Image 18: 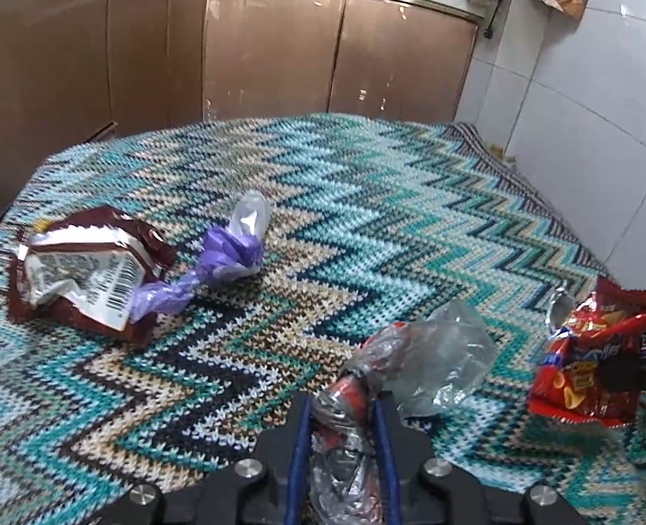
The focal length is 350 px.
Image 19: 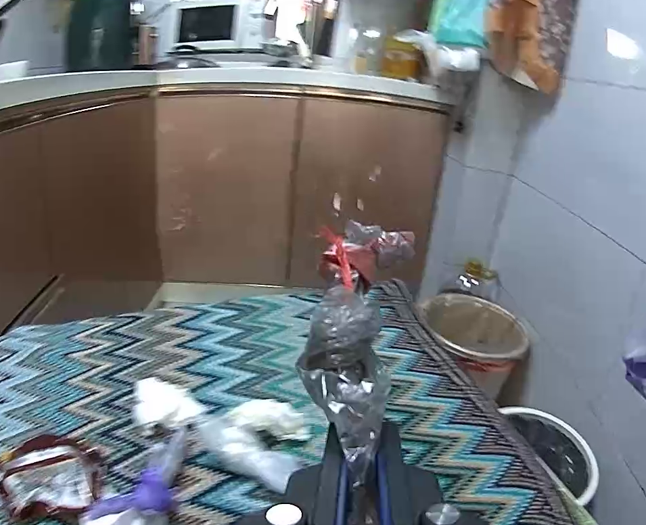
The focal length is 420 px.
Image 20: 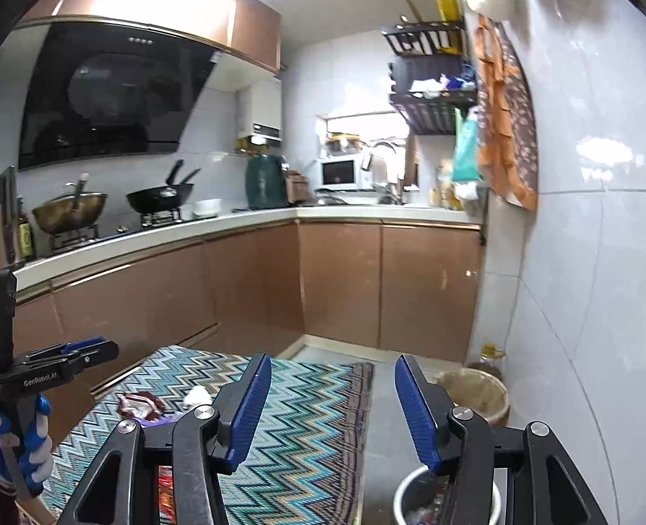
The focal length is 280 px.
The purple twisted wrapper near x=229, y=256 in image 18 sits 18 centimetres from the camera.
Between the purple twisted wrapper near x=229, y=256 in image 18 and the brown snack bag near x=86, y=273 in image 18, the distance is 9 centimetres.
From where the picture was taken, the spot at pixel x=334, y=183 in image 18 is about 32 centimetres away.
